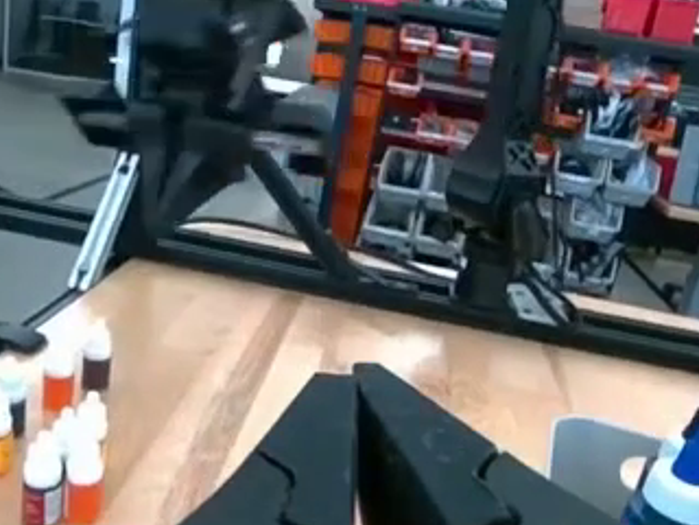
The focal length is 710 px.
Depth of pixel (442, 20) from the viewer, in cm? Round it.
219 cm
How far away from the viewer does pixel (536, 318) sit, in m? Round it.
0.71 m
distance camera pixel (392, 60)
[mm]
2285 mm
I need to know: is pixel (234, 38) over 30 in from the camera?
no
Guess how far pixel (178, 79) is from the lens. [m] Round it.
0.42 m
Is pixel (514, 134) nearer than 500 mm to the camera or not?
no
